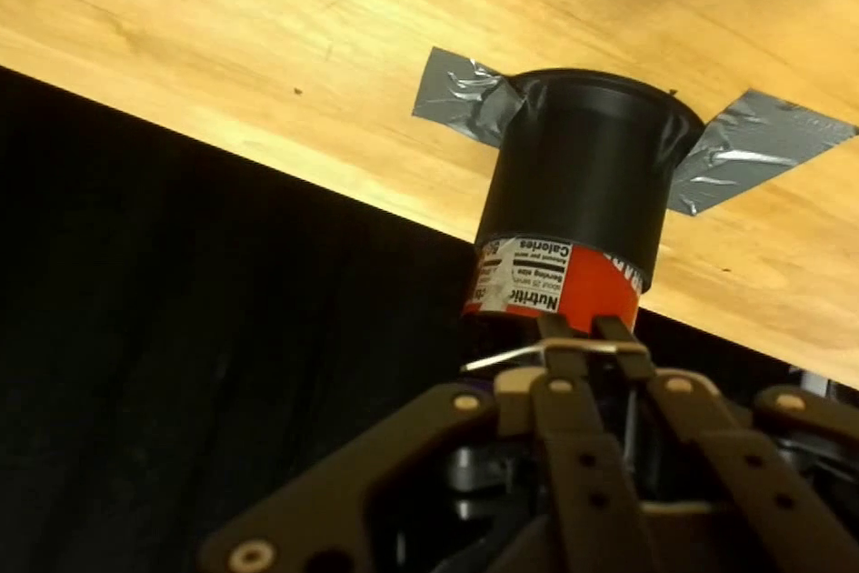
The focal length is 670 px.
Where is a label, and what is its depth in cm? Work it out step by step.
Location: (544, 276)
Edges: (477, 271), (638, 298)
Span in pixels = √((638 − 477)² + (298 − 271)²) = 163 px
Real span ≈ 6.7 cm
Distance from the camera = focal length × real span ÷ span in pixels = 670 × 6.7 ÷ 163 = 27.5 cm
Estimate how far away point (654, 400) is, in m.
0.124
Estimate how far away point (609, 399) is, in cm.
15.1
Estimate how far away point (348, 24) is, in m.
0.278
